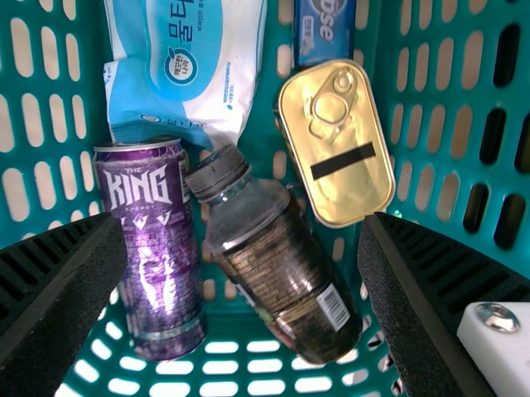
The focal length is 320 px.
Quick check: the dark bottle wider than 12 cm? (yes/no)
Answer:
No
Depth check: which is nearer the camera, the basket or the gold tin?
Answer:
basket
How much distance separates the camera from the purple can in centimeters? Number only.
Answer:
20
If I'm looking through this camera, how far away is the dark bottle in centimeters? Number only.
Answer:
20
